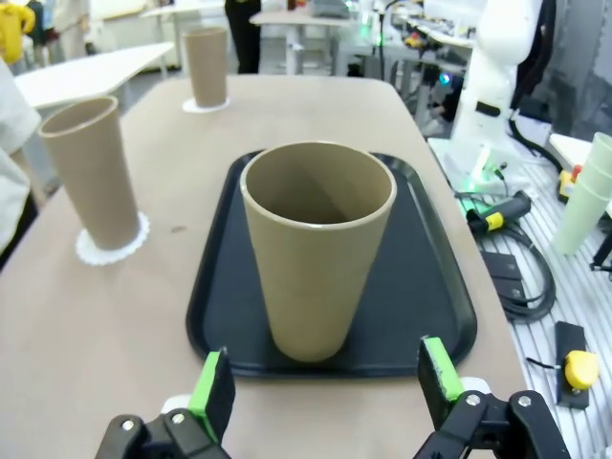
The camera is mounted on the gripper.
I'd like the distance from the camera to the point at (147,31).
113.0 inches
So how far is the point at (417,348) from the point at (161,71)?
150.0 inches
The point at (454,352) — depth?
11.3 inches
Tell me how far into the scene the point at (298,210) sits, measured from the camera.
9.7 inches
